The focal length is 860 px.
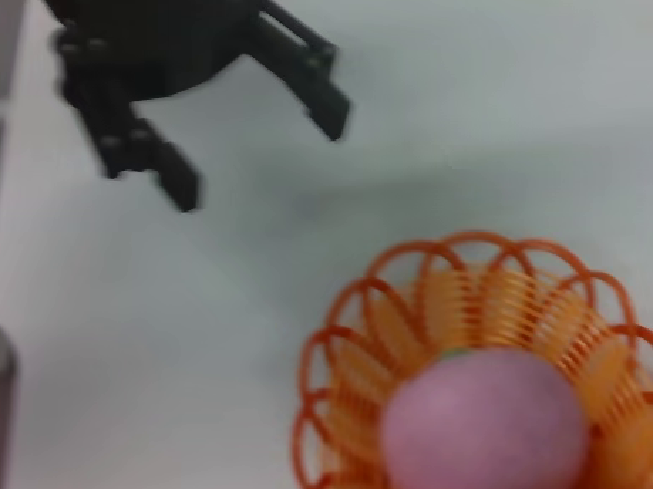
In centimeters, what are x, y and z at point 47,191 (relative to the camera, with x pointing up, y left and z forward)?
(2.9, 15.0, 47.7)

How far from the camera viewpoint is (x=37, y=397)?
0.378m

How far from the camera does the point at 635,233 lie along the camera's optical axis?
370 millimetres

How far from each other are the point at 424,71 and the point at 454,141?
0.066m

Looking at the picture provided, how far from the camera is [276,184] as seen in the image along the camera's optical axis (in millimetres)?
442

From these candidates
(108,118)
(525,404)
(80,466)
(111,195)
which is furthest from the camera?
(111,195)

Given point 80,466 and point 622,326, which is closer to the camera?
point 622,326

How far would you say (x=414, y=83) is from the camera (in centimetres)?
47.8

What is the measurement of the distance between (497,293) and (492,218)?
7.3cm

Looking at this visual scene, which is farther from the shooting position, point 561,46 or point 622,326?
point 561,46

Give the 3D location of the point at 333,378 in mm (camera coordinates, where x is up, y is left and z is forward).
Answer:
(-48, -3, 309)

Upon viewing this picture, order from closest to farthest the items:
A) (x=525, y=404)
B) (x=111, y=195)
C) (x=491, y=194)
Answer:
1. (x=525, y=404)
2. (x=491, y=194)
3. (x=111, y=195)

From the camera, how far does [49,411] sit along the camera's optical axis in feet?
1.216

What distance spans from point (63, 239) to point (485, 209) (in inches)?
8.37

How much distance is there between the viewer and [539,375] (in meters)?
0.271

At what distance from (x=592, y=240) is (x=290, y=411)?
0.149 meters

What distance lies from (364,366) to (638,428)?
0.098 meters

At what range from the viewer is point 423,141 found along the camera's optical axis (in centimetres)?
44.2

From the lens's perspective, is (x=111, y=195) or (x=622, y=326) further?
(x=111, y=195)

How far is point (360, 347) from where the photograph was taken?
0.324 meters

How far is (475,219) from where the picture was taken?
0.396 meters

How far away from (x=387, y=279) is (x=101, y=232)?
0.518 ft

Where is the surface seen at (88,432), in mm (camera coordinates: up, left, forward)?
(-76, 95, 359)
